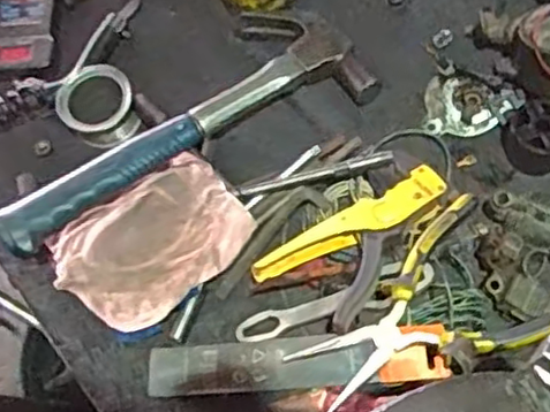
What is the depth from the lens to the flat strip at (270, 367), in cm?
55.9
